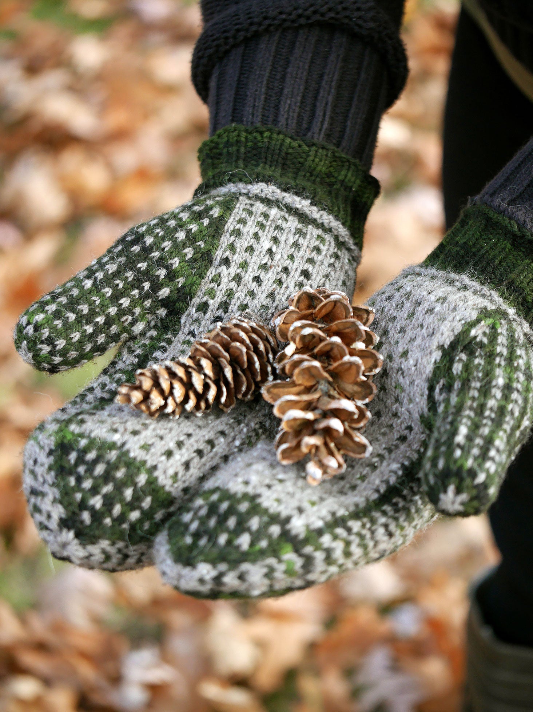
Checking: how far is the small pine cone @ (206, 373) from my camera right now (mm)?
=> Approximately 437 mm.
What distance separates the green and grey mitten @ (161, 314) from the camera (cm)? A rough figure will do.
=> Approximately 48 cm.
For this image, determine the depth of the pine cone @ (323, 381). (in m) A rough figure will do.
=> Approximately 0.44 m.
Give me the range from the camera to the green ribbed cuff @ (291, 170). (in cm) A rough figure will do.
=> Approximately 50 cm.
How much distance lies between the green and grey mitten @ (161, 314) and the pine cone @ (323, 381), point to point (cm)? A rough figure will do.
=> Approximately 9 cm.
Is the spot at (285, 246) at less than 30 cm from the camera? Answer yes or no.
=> No.
